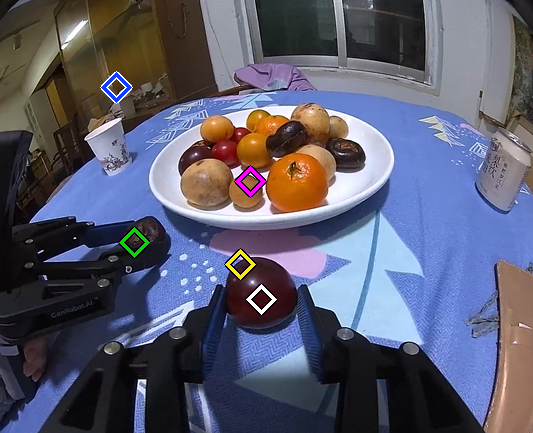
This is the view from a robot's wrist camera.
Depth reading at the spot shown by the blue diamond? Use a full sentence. Seen from the camera, the spot shown by the blue diamond lies at a depth of 128.5 cm.
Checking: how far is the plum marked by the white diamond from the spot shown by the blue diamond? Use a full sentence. Taking depth into account, the plum marked by the white diamond and the spot shown by the blue diamond are 199.8 cm apart.
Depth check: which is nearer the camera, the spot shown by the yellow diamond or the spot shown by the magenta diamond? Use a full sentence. Comparing how far the spot shown by the yellow diamond and the spot shown by the magenta diamond are from the camera, the nearer is the spot shown by the yellow diamond.
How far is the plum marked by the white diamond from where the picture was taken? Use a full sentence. Judging by eye, the plum marked by the white diamond is 10.7 cm from the camera.
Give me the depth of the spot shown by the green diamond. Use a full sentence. Judging by eye, the spot shown by the green diamond is 15.9 cm from the camera.
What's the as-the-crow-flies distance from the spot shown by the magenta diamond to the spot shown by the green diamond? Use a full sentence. Measured in 3D, the distance from the spot shown by the magenta diamond to the spot shown by the green diamond is 10.7 cm.
